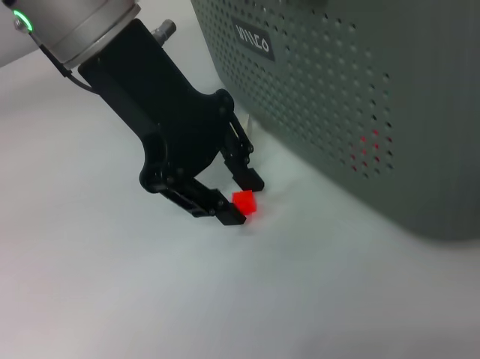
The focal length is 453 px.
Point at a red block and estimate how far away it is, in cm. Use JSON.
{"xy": [244, 202], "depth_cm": 34.1}
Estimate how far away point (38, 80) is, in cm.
61.4
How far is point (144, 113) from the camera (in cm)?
25.8
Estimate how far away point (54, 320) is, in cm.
32.7
